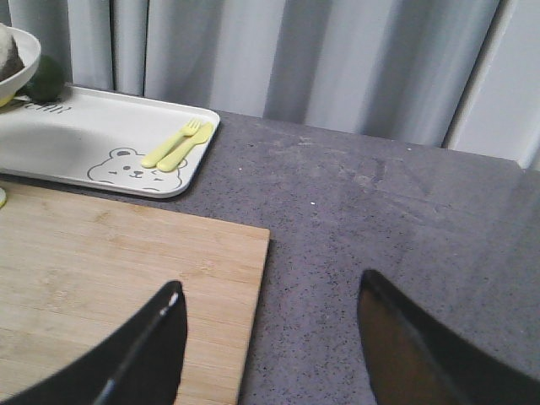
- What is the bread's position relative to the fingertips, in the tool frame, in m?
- Left: 0.254 metres, up: 0.052 metres, forward: 0.329 metres
